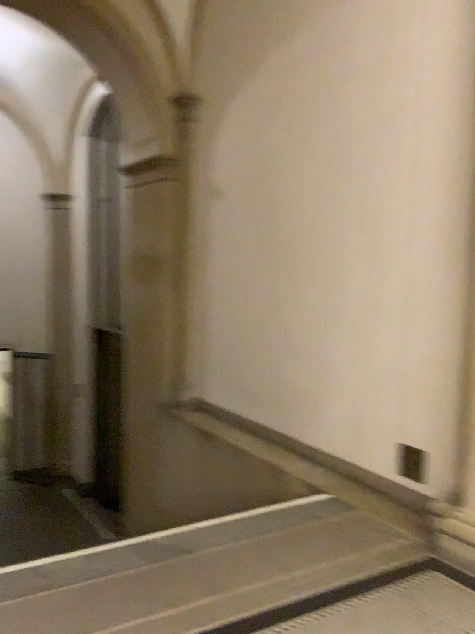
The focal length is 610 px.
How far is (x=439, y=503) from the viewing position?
341 cm

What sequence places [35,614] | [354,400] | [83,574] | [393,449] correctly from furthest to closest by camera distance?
[354,400], [393,449], [83,574], [35,614]

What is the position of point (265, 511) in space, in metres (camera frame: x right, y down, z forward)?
(0.17, 1.17, 3.63)

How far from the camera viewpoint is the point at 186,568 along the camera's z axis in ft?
9.64

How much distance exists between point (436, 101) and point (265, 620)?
9.71ft

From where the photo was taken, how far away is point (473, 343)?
324 centimetres

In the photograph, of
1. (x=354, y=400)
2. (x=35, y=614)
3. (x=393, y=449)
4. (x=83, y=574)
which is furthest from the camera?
(x=354, y=400)

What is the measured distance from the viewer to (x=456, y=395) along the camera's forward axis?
11.5 ft

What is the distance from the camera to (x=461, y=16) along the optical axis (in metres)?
3.44

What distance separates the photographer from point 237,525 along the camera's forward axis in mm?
3440

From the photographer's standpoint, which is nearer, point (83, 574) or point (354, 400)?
point (83, 574)

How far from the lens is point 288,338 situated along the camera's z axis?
193 inches

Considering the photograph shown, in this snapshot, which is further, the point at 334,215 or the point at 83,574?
the point at 334,215

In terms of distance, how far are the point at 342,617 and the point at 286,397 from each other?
2.46m

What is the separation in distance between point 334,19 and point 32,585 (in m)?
4.10

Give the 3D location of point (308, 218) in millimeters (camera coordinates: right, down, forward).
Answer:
(545, -754, 4664)

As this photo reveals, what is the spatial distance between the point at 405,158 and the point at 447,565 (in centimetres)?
238

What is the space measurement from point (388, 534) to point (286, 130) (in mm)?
3178

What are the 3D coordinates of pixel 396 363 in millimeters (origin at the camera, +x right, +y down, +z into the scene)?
(1025, 300, 3896)

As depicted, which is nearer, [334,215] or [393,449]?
[393,449]

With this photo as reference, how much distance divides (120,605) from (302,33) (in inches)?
166

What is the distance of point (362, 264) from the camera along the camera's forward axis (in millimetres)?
4159

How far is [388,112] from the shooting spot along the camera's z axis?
3942 mm
